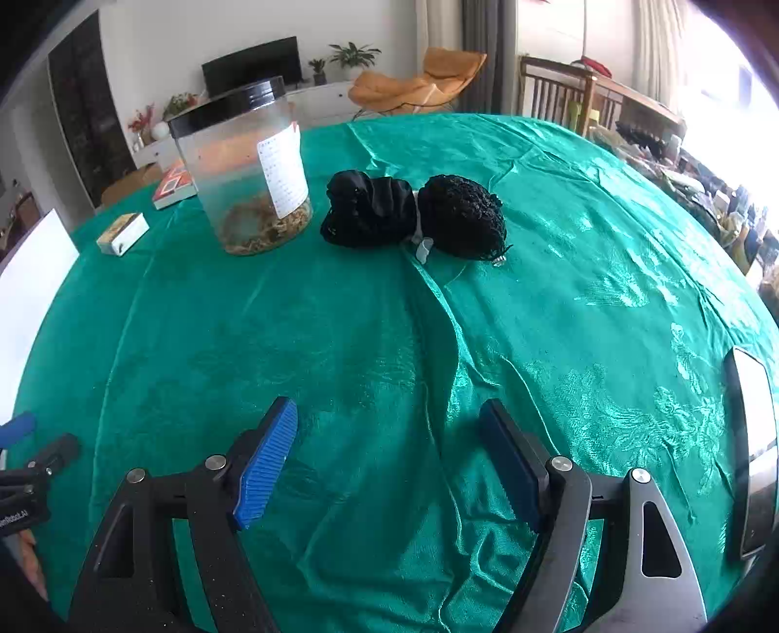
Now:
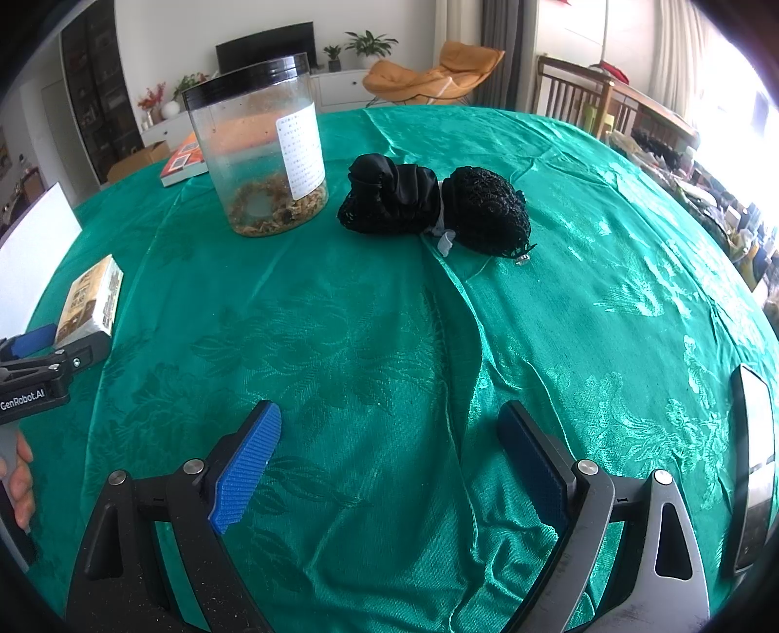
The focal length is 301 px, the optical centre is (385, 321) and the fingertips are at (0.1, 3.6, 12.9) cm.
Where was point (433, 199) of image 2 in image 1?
[409, 210]
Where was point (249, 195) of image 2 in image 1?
[237, 215]
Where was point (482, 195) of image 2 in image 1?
[455, 202]
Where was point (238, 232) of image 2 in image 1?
[229, 252]
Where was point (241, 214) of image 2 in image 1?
[230, 234]
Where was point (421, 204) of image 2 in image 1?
[396, 215]
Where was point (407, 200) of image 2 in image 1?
[383, 212]
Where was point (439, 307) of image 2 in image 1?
[418, 312]
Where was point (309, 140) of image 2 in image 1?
[290, 161]
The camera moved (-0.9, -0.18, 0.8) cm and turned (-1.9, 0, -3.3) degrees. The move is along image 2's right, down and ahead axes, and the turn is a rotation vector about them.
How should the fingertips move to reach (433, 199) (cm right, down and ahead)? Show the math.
Match in image 1: (409, 210)
Lens distortion: too large to triangulate
Depth by eye ~ 15.5 cm
Right of the camera ~ 2.6 cm
Down from the camera ~ -6.7 cm
From the fingertips = (right, down, depth) - fingertips = (2.6, -6.7, 15.5) - (0.1, 3.6, 12.9) = (2.5, -10.3, 2.6) cm
Would the fingertips close on that exact spot? no
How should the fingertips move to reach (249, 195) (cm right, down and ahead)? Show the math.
Match in image 1: (237, 215)
Lens distortion: too large to triangulate
Depth by eye ~ 16.6 cm
Right of the camera ~ -8.7 cm
Down from the camera ~ -8.1 cm
From the fingertips = (right, down, depth) - fingertips = (-8.7, -8.1, 16.6) - (0.1, 3.6, 12.9) = (-8.8, -11.7, 3.7) cm
Would the fingertips close on that exact spot? no
